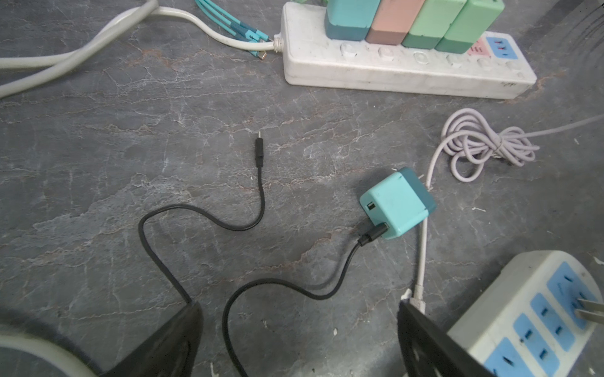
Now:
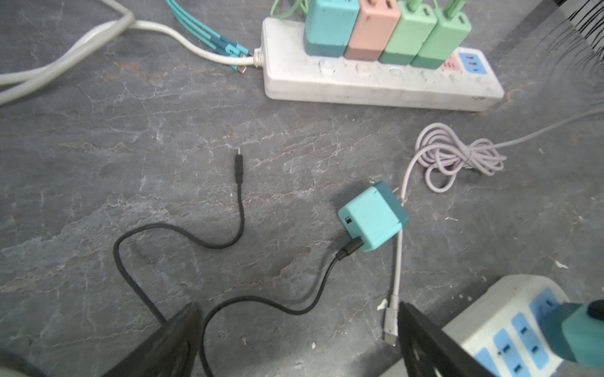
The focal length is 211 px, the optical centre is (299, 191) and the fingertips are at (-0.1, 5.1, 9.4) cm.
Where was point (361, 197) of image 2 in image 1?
[386, 182]
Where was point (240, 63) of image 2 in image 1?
[260, 49]
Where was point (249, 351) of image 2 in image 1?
[270, 334]
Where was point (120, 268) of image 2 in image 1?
[145, 246]
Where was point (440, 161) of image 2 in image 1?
[468, 149]
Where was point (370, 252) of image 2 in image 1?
[393, 240]
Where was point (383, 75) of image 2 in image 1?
[407, 59]
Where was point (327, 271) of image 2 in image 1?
[349, 258]
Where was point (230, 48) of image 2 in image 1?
[250, 33]
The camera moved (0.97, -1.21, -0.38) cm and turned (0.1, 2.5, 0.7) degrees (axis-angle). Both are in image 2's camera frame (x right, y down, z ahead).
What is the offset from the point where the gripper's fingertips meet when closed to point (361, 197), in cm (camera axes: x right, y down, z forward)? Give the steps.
Match in image 1: (386, 182)
Lens distortion: small
Without the rotation = (386, 182) rotated by (-0.1, -2.5, -0.7) degrees = (375, 182)
Disparity in y = 182 - 197 = -15 px
Pixels from centre = 182 - 191 = -9 px
Depth = (focal length * move down - pixels from centre * move ahead) / disparity = (211 * (-1.21) - (-9) * (-0.38)) / (-15) = (-255.31 - 3.42) / (-15) = -258.73 / (-15) = 17.2 cm
Right of the camera = (x - centre x) * depth / focal length = (361 - 299) * 17.2 / 211 = 5.1 cm
Down from the camera = (y - centre y) * depth / focal length = (197 - 191) * 17.2 / 211 = 0.5 cm
Offset = (right, down, depth) - fingertips = (5.1, 0.5, 17.2) - (-0.1, 5.1, 9.4) = (5.2, -4.6, 7.8) cm
Between the fingers? no
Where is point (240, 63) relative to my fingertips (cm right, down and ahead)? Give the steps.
Match in image 1: (260, 49)
Lens distortion: small
Without the rotation = (260, 49) rotated by (-0.1, -2.5, -0.7) degrees = (249, 49)
Disparity in y = 49 - 63 = -14 px
Pixels from centre = 49 - 191 = -142 px
Depth = (focal length * move down - pixels from centre * move ahead) / disparity = (211 * (-1.21) - (-142) * (-0.38)) / (-14) = (-255.31 - 53.96) / (-14) = -309.27 / (-14) = 22.1 cm
Right of the camera: about -6.2 cm
Down from the camera: about -12.5 cm
Offset = (right, down, depth) - fingertips = (-6.2, -12.5, 22.1) - (-0.1, 5.1, 9.4) = (-6.1, -17.6, 12.7) cm
Between the fingers? no
